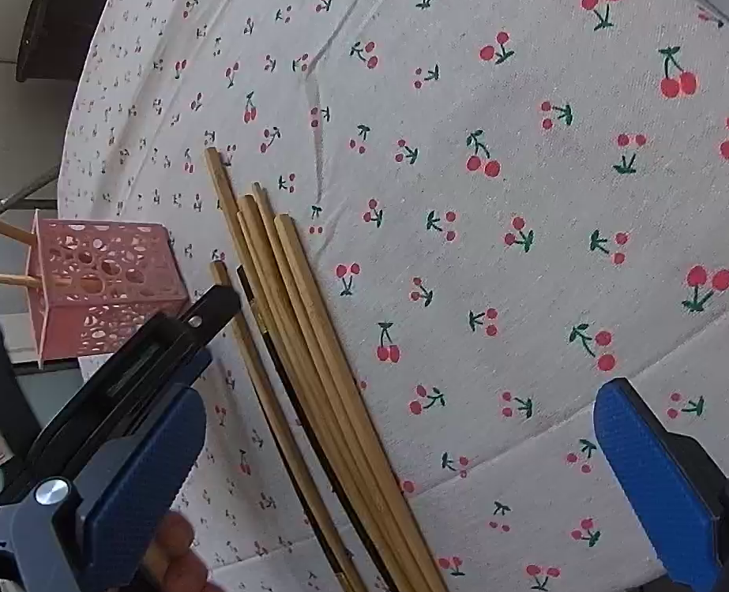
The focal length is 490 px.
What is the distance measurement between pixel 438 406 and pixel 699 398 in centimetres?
10.1

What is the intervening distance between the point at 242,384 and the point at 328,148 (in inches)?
5.89

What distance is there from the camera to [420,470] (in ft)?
0.655

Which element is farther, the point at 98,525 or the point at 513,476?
the point at 513,476

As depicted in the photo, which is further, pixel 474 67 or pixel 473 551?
pixel 473 551

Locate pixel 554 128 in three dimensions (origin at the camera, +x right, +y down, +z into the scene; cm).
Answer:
(6.3, -5.6, 14.7)

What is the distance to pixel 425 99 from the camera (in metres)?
0.180

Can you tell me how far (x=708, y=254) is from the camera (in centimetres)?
11.9

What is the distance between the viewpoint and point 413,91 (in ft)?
0.603

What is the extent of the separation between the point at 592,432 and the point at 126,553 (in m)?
0.143

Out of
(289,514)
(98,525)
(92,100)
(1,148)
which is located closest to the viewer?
(98,525)

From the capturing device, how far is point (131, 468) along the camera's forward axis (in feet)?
0.260

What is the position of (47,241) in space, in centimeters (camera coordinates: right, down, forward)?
(-20.3, -3.0, 26.2)

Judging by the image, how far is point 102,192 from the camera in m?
0.420

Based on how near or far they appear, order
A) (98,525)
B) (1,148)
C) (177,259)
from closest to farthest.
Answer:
(98,525) < (177,259) < (1,148)

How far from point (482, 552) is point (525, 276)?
0.118 metres

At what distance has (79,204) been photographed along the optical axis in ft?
1.567

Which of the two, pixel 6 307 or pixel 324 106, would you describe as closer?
pixel 324 106

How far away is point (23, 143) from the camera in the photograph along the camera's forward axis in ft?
2.760

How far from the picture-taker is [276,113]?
0.791ft

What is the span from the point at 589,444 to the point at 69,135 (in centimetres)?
63.8

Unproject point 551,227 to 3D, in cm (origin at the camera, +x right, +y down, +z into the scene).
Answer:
(6.2, -2.2, 15.3)

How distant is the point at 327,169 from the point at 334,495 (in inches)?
6.49
